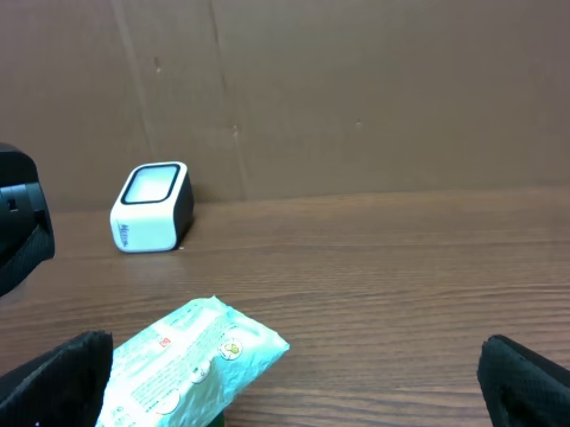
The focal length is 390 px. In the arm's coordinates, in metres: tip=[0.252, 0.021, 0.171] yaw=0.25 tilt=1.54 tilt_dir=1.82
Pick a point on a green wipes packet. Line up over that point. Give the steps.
Green wipes packet: at (201, 354)
Spot straight below the gripper: below the image
Offset right in the image ~ -0.057 m
Offset up in the image ~ 0.073 m
Image right, in the arm's axes = (cos(yaw), sin(yaw)) = (cos(0.25), sin(0.25)) = (0.969, 0.247)
Image up, in the arm's axes = (-sin(yaw), cos(yaw)) = (-0.247, 0.969)
Move = offset right * image right + offset up * image up = -0.057 * (0.969, 0.247) + 0.073 * (-0.247, 0.969) = (-0.073, 0.057) m
New position = tip + move = (0.252, 0.021) + (-0.073, 0.057) = (0.179, 0.078) m
Distance to move = sqrt((-0.073)**2 + 0.057**2) = 0.093 m
Lined up before moving (within 0.02 m)? 0.093 >= 0.02, so no
